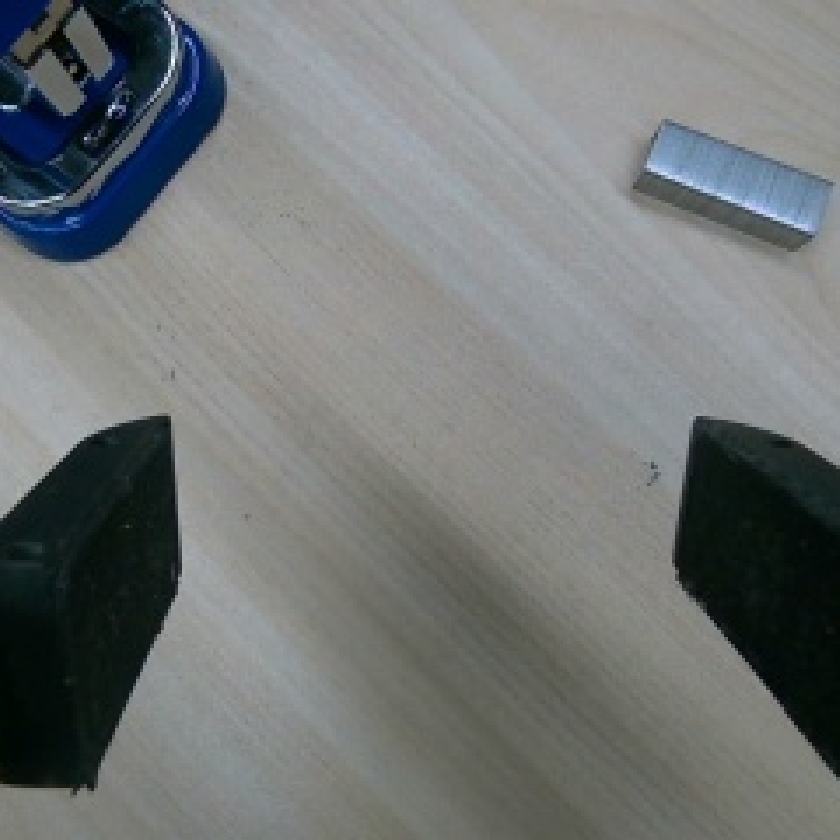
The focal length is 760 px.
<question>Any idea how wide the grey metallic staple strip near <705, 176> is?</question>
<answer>1.5cm</answer>
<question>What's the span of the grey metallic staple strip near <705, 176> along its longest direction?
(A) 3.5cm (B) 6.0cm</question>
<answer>(A) 3.5cm</answer>
